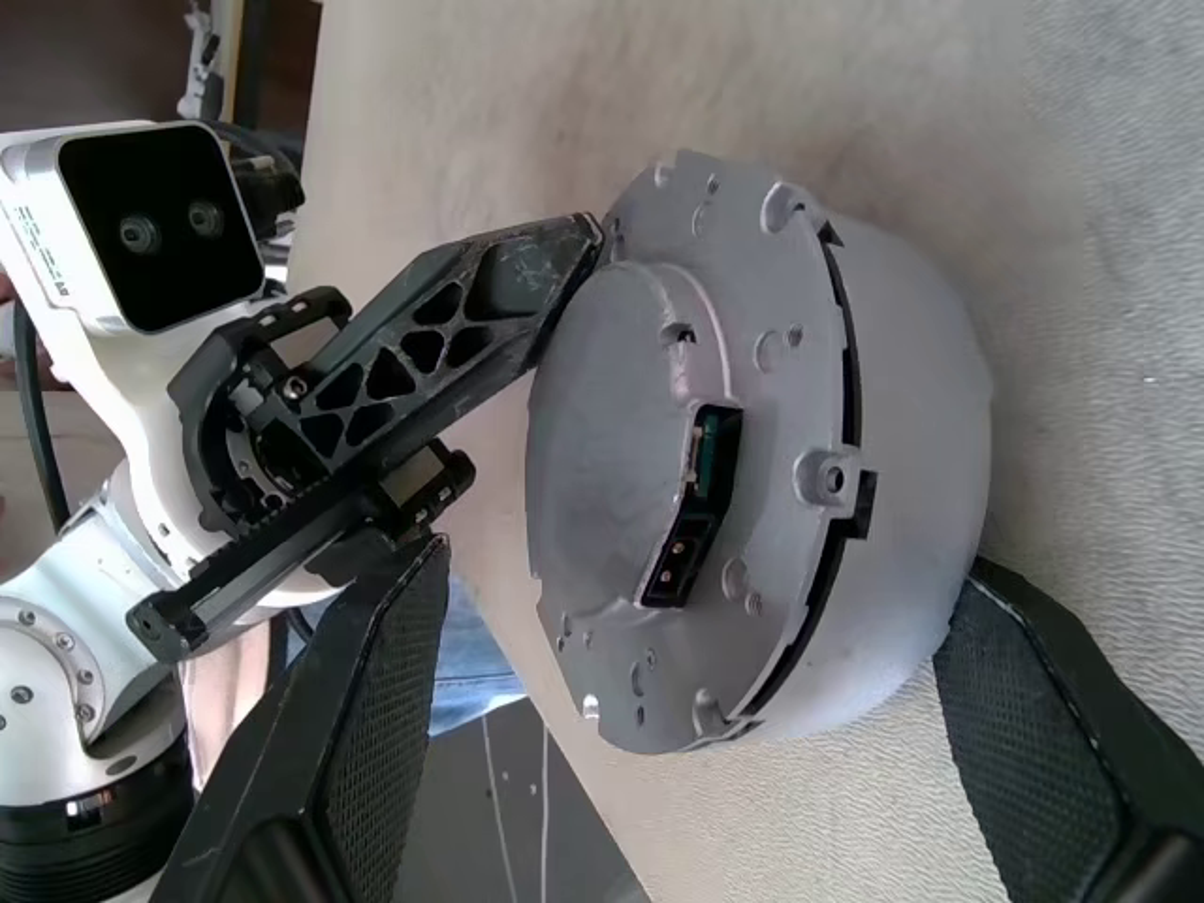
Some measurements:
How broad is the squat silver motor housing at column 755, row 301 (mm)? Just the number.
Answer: 70
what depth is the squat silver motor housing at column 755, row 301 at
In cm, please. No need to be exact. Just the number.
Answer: 9
